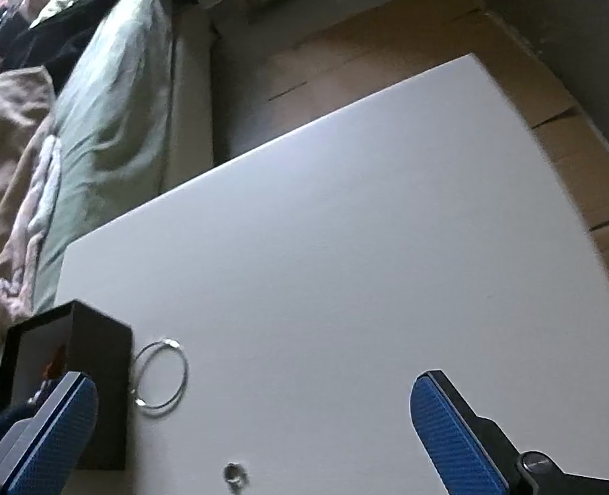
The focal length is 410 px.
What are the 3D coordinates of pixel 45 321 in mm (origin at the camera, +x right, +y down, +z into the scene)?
(-200, 57, 273)

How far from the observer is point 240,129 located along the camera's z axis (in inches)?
43.01

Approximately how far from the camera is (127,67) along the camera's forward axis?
0.695 metres

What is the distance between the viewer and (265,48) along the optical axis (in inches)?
49.90

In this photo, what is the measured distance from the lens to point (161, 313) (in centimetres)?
28.9

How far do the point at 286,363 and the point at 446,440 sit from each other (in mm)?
148

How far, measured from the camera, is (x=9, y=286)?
0.396 metres

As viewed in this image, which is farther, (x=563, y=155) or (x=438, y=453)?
(x=563, y=155)

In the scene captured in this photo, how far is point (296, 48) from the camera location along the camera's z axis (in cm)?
118.2

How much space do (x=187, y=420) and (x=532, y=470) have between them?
217 millimetres

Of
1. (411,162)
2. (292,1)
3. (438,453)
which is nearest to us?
(438,453)

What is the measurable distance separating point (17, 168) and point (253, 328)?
1.640ft

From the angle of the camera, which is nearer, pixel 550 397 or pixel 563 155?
pixel 550 397

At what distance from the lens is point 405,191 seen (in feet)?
0.808

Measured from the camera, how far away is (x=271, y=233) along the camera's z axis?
27.9cm

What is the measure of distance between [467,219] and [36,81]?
2.504ft

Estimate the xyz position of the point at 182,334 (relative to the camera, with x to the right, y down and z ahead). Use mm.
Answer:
(-83, 60, 272)
